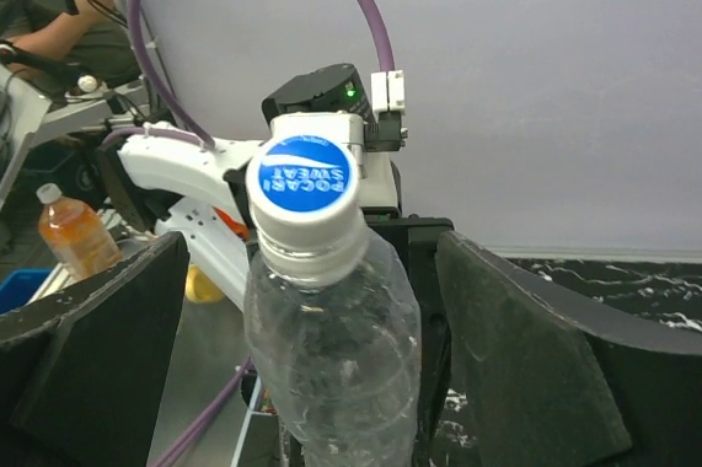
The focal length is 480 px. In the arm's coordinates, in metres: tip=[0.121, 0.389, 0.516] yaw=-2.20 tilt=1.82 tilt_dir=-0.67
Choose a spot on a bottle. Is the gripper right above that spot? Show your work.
Bottle: pixel (331, 316)
Where the gripper would land: (307, 239)
Gap right in the image ≈ 0.005 m
Gap up in the image ≈ -0.016 m
Image right, in the arm's axes = (cos(yaw), sin(yaw)) = (cos(-2.20), sin(-2.20)) = (-0.589, -0.808)
Image up, in the arm's axes = (-sin(yaw), cos(yaw)) = (0.808, -0.589)
Move = gap right × image right + gap up × image up = 0.005 × (-0.589, -0.808) + (-0.016) × (0.808, -0.589) = (-0.016, 0.005) m
New position = tip + move = (0.121, 0.389) + (-0.016, 0.005) = (0.105, 0.394) m
Length of the move = √((-0.016)² + 0.005²) = 0.017 m
Lined up (within 0.02 m)? 0.017 < 0.02, so yes
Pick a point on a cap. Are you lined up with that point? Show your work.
Cap: pixel (301, 177)
Where the gripper would land: (307, 239)
Gap right in the image ≈ 0.003 m
Gap up in the image ≈ -0.011 m (measured in the arm's xy plane; from this camera angle, the point appears above the landing spot)
Image right, in the arm's axes = (cos(yaw), sin(yaw)) = (cos(-2.20), sin(-2.20)) = (-0.589, -0.808)
Image up, in the arm's axes = (-sin(yaw), cos(yaw)) = (0.808, -0.589)
Move = gap right × image right + gap up × image up = 0.003 × (-0.589, -0.808) + (-0.011) × (0.808, -0.589) = (-0.011, 0.004) m
New position = tip + move = (0.121, 0.389) + (-0.011, 0.004) = (0.110, 0.393) m
Length of the move = √((-0.011)² + 0.004²) = 0.012 m
Lined up (within 0.02 m)? 0.012 < 0.02, so yes
